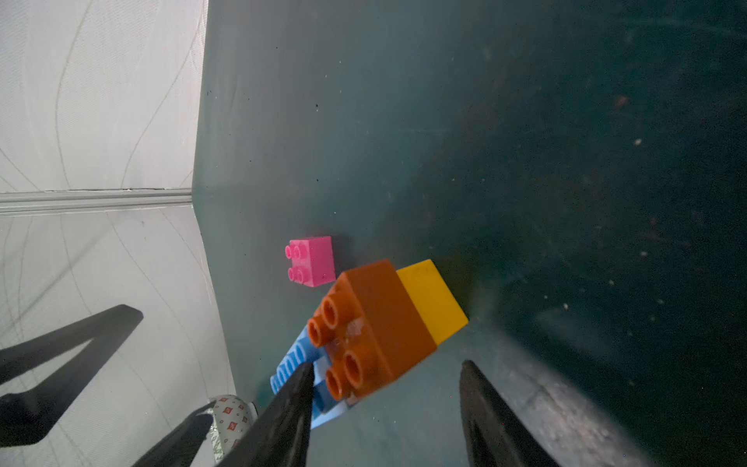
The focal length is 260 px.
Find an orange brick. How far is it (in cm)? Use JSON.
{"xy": [367, 325], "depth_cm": 7.9}
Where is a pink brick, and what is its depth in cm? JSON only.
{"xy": [309, 251], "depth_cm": 18.7}
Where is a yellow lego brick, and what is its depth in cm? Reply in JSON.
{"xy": [439, 310], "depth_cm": 11.2}
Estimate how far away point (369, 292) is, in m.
0.086
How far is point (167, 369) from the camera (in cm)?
58.0
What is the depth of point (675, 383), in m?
0.071
